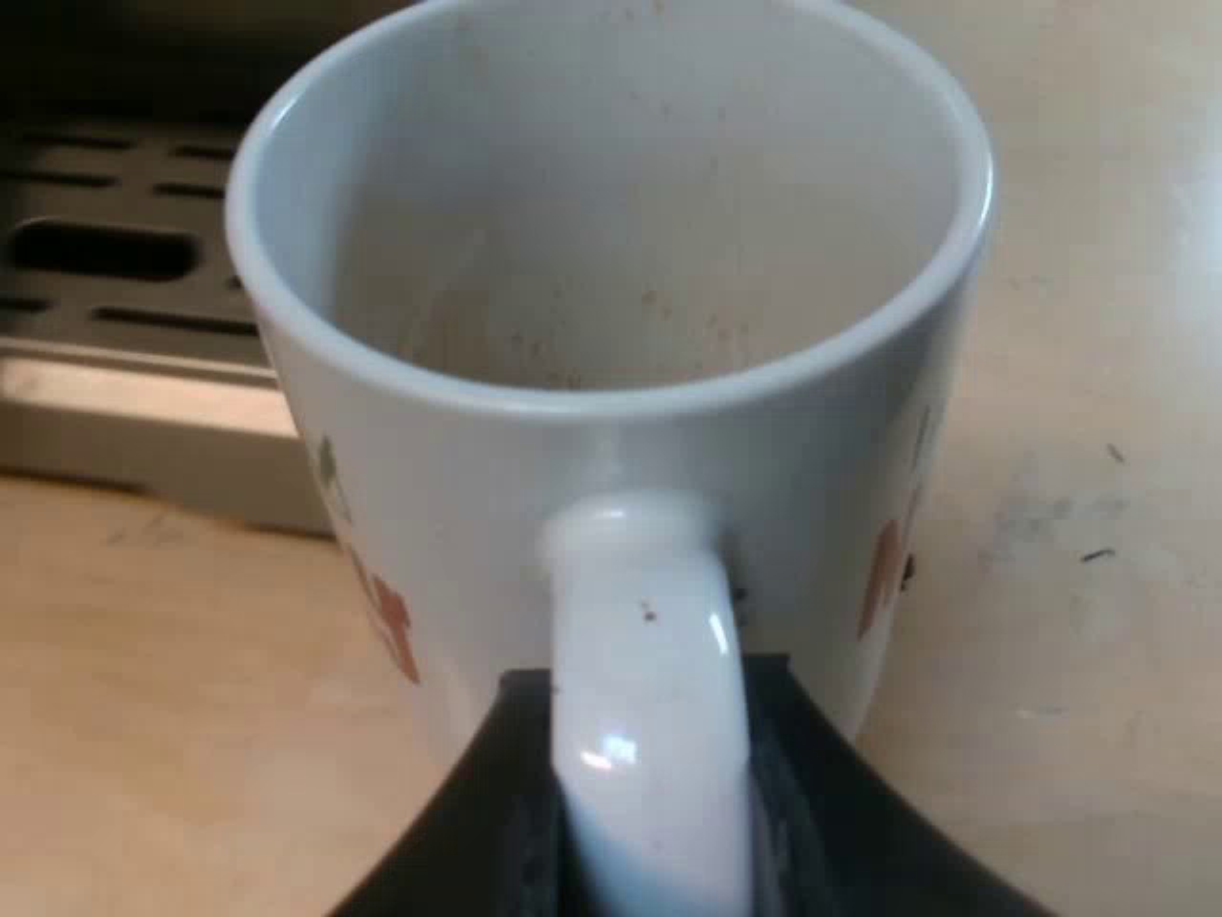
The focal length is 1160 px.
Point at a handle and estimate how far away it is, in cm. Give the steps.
Pixel: (652, 753)
Edge pixels: (552, 710), (743, 702)
Apparent size = √((743 − 552)² + (710 − 702)²) = 191 px
Physical size ≈ 1.5 cm
Depth = focal length × physical size / apparent size = 1160 × 1.5 / 191 = 9.1 cm
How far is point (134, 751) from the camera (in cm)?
30.8
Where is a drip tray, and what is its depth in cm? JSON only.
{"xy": [138, 381], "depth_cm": 30.2}
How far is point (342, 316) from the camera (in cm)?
14.9
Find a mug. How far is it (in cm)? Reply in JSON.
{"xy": [608, 276], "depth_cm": 17.9}
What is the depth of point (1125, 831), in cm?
29.3
